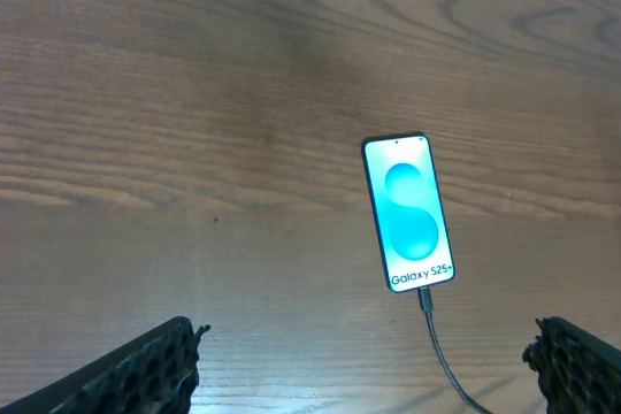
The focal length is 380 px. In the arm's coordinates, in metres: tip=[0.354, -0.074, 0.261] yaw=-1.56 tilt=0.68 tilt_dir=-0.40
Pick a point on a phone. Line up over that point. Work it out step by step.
Phone: at (398, 154)
Going straight down, the gripper lands at: (273, 285)
Offset right in the picture ≈ 0.120 m
Offset up in the picture ≈ 0.134 m
Picture right, in the arm's axes = (cos(yaw), sin(yaw)) = (cos(-1.56), sin(-1.56)) = (0.011, -1.000)
Picture up, in the arm's axes = (-sin(yaw), cos(yaw)) = (1.000, 0.011)
Move = offset right * picture right + offset up * picture up = 0.120 * (0.011, -1.000) + 0.134 * (1.000, 0.011) = (0.135, -0.119) m
Target = tip + move = (0.354, -0.074) + (0.135, -0.119) = (0.489, -0.193) m
Distance to move = sqrt(0.135^2 + (-0.119)^2) = 0.180 m
Lined up before the move (within 0.02 m)? 0.180 >= 0.02, so no
